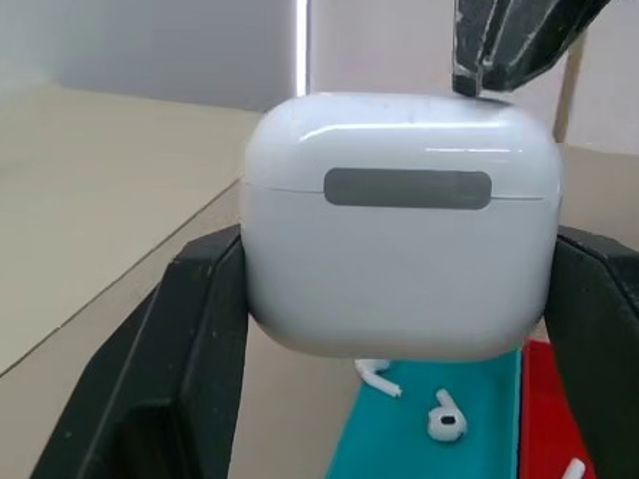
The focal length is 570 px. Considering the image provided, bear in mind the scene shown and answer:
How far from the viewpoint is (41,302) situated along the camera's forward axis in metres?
0.348

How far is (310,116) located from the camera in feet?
0.272

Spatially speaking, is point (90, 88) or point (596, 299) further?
point (90, 88)

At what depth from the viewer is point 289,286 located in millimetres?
89

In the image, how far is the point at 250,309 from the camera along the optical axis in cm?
9.6

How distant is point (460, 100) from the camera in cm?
8.4

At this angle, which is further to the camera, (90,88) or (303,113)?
(90,88)

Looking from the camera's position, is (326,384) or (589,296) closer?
(589,296)

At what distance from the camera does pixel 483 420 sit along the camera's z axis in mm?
263

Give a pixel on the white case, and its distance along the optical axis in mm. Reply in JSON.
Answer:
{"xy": [401, 221], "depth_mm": 84}

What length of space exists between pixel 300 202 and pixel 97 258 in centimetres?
34.6

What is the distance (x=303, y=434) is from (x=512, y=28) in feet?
0.717

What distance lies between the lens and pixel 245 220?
87 mm

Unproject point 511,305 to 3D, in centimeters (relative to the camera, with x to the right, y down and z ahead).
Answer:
(3.0, 1.0, 8.7)

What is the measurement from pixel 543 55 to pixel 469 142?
0.017 m

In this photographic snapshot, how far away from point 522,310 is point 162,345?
5.4 centimetres

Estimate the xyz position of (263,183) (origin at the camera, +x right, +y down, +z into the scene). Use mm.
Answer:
(-8, -8, 84)

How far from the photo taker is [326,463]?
24.4cm
